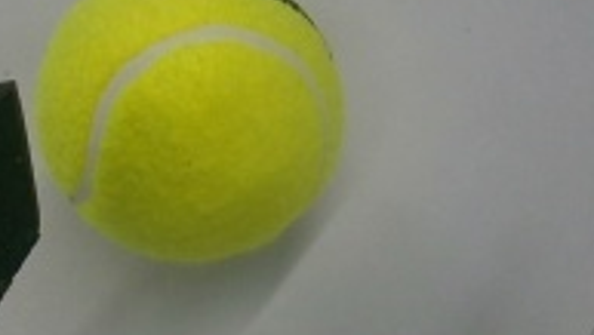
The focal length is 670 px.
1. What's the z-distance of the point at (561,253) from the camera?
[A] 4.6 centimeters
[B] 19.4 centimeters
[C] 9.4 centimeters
B
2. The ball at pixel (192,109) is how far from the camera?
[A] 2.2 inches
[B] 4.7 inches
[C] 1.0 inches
B
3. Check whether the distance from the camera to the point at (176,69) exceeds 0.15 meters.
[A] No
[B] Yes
A
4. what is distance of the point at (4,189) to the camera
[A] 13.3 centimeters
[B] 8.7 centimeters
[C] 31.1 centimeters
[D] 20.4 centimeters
B
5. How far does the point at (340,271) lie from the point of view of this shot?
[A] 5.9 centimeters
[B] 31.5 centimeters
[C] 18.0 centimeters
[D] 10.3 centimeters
C
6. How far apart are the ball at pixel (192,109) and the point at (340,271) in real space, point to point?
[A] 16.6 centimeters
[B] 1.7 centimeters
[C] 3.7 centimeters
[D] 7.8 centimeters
D
